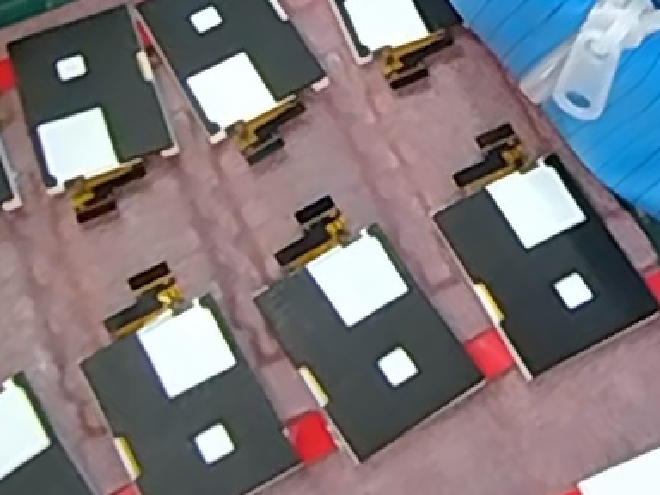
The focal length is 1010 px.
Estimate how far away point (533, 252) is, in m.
0.24
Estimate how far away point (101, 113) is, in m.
0.26
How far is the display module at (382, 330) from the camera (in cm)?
23.9
